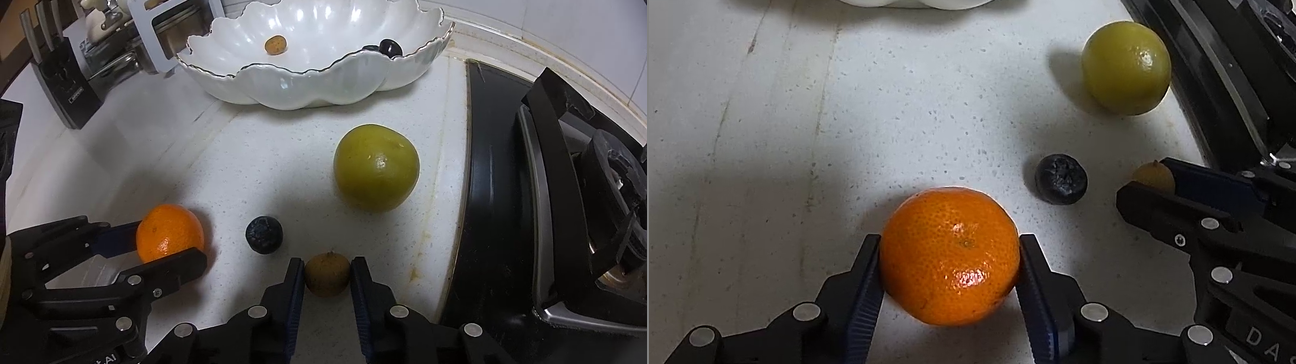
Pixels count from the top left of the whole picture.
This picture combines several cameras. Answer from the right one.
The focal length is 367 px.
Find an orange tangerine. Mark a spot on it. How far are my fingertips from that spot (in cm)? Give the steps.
Where the fingertips would meet: at (948, 244), depth ≈ 13.1 cm
Orange tangerine: at (951, 255), depth ≈ 9.6 cm
Forward = object depth - fingertip depth = 9.6 - 13.1 = -3.5 cm
Right of the fingertips ≈ 0.1 cm
Down from the fingertips ≈ -0.6 cm
Straight-line distance = sqrt(forward^2 + right^2 + down^2) = sqrt((-3.5)^2 + 0.1^2 + (-0.6)^2) = 3.6 cm
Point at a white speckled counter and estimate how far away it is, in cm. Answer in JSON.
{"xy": [686, 133], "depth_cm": 14.2}
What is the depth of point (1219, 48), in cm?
21.2
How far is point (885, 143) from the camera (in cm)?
15.4
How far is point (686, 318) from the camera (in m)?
0.101
